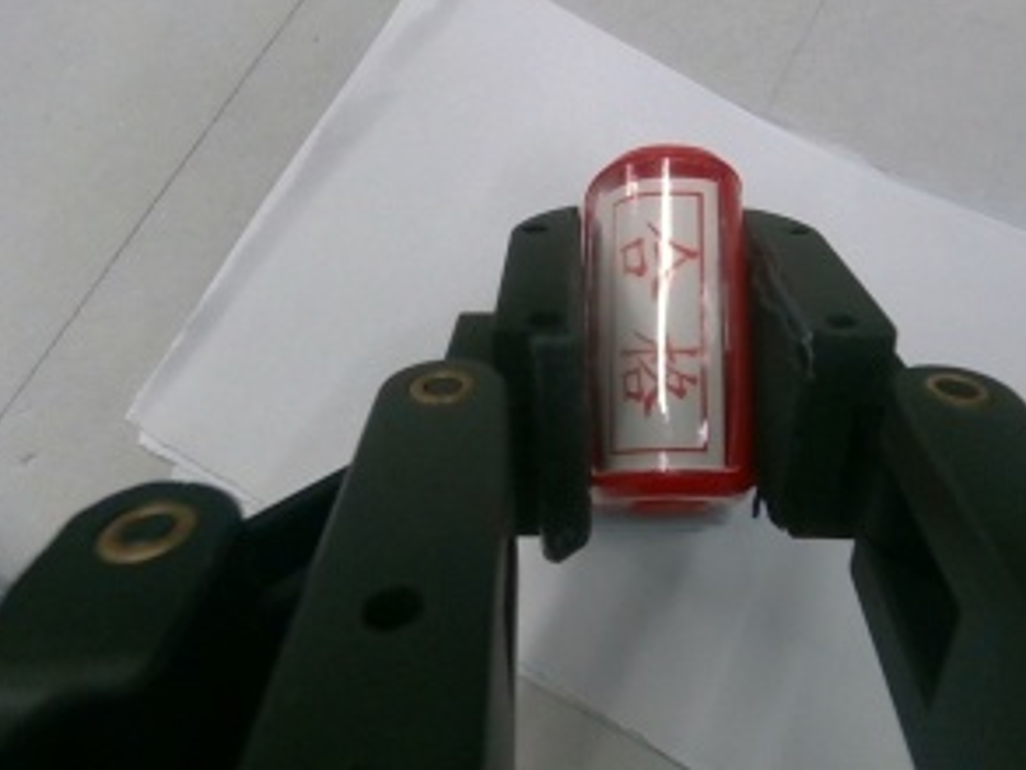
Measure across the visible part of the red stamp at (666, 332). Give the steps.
Physical size: about 4.9 cm
Opposite edges: (660, 145), (673, 501)
Size in the image = sqrt((673 - 660)^2 + (501 - 145)^2) = 356 px
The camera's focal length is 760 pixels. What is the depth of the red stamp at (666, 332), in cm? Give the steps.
Depth = focal length * physical size / size in the image = 760 * 4.9 / 356 = 10.5 cm
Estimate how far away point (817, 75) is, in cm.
14.7
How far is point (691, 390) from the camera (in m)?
0.099
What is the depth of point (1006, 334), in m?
0.132
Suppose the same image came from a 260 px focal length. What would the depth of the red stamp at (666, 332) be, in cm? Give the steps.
Depth = focal length * physical size / size in the image = 260 * 4.9 / 356 = 3.6 cm
